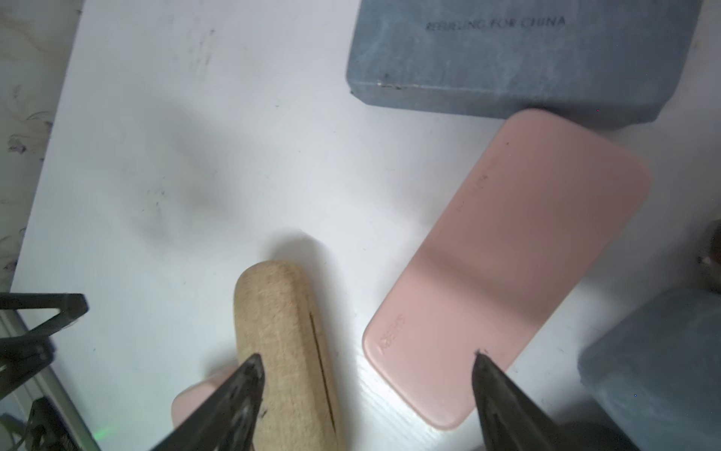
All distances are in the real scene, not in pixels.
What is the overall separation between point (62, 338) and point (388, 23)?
0.547 metres

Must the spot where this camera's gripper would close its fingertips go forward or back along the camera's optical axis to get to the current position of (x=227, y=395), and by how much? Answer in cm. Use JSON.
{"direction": "back", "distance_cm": 2.0}

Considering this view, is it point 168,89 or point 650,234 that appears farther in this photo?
point 168,89

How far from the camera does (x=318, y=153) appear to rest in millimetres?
203

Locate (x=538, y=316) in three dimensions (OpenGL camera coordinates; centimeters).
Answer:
(8.6, -4.2, -12.2)

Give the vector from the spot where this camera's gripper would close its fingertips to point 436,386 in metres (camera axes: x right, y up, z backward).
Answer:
(0.041, -0.032, -0.044)

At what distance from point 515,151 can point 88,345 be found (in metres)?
0.504

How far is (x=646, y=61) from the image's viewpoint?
0.108 m

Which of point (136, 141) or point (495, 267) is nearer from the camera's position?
point (495, 267)

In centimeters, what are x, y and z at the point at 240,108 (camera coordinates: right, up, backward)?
(-11.3, 10.1, -23.7)

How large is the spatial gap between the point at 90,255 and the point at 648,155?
54.4 cm

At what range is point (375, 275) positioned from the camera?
18.2cm

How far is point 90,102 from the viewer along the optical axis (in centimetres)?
34.8

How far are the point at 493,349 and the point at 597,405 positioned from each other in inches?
2.61

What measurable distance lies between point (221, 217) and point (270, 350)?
5.12 inches

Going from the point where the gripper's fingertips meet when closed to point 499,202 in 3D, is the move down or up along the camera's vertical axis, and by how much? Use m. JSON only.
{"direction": "up", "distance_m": 0.061}

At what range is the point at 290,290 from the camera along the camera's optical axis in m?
0.178

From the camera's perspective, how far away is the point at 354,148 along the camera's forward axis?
0.192m

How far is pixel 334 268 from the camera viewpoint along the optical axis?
0.194 meters

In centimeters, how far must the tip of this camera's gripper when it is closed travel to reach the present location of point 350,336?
9.6

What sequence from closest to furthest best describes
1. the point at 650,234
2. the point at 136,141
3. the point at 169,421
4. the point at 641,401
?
1. the point at 641,401
2. the point at 650,234
3. the point at 169,421
4. the point at 136,141

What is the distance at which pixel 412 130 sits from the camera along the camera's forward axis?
176 millimetres

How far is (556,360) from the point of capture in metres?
0.143

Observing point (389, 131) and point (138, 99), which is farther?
point (138, 99)

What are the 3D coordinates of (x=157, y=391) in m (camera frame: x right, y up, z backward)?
(-0.215, -0.165, -0.267)

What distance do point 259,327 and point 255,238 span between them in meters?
0.076

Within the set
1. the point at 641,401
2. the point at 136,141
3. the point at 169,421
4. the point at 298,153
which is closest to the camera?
the point at 641,401
